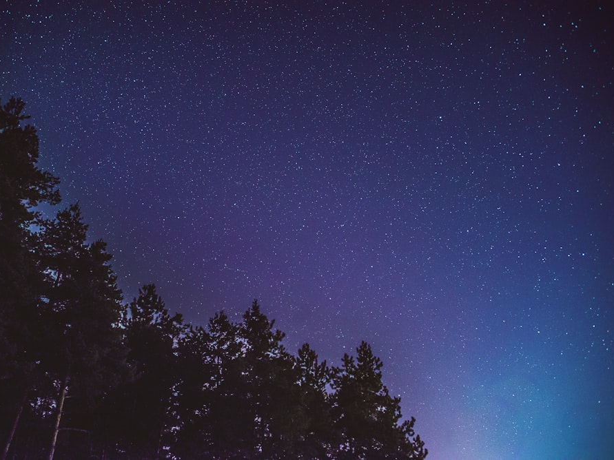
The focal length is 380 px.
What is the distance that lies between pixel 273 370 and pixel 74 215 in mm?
15838

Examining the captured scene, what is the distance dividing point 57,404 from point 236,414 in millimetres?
10585

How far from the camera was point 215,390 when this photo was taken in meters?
25.2

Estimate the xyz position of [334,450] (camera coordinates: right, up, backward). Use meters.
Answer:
(1.96, -15.99, -27.33)

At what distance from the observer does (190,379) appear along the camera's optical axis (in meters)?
25.8

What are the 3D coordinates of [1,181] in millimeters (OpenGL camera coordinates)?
(-12049, 1911, -14380)

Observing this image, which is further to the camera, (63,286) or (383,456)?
(383,456)

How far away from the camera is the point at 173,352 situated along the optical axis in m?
27.2

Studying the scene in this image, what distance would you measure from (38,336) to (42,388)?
272 centimetres

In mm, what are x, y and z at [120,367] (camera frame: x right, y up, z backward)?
(-9966, -7326, -19642)

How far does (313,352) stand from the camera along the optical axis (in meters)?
30.8

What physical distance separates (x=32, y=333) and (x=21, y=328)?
2.85ft

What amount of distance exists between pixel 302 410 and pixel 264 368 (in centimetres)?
364

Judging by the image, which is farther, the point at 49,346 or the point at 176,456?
the point at 176,456

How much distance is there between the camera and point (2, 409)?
19161mm

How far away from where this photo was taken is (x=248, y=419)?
2453cm

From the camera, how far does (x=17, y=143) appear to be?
16501mm

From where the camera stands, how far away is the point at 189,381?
25.8 metres

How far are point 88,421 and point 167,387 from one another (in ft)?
16.9

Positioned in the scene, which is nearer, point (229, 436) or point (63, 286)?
point (63, 286)

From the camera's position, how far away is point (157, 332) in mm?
27634
